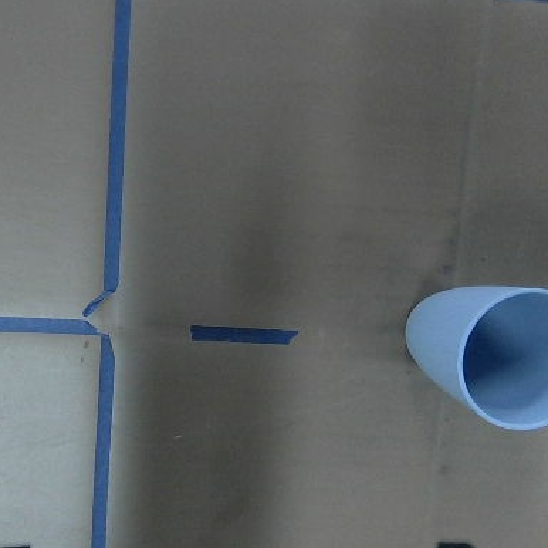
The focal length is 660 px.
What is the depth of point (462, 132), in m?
0.444
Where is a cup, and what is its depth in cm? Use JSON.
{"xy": [510, 351], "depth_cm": 42.9}
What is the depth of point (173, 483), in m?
0.464
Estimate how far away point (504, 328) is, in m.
0.431
